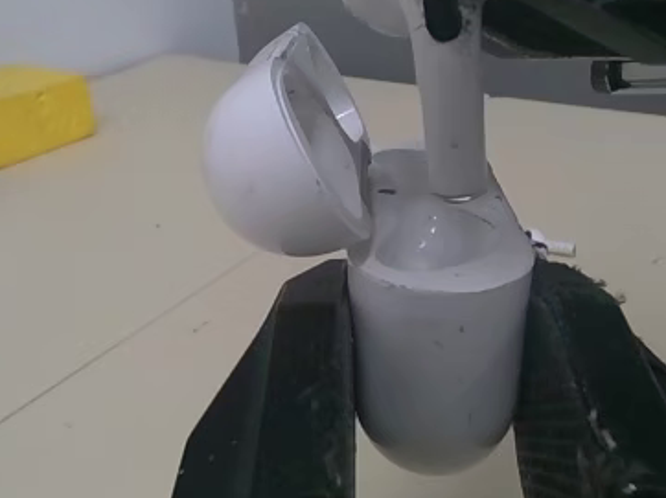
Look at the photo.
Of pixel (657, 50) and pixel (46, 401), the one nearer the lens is pixel (657, 50).
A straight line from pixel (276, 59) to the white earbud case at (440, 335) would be 3.4cm long.
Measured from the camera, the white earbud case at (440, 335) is 7.5cm away.
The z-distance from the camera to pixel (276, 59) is 7.7cm.
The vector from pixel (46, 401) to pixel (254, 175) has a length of 24.4cm.
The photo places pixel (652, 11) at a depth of 6.0cm.
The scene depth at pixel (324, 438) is 6.4cm.
